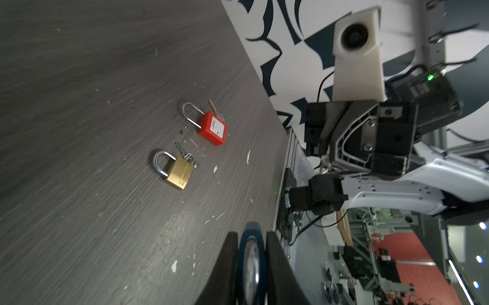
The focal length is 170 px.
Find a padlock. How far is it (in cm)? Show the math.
Location: (213, 127)
Edge pixels: (199, 128), (212, 113)
Size in pixels = sqrt((212 - 199)^2 + (128 - 113)^2) = 20 px
Real size ≈ 3.3 cm
Depth = focal length * real size / size in pixels = 170 * 3.3 / 20 = 28.1 cm
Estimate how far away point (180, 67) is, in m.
0.285
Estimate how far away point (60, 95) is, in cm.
15.5
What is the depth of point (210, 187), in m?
0.278
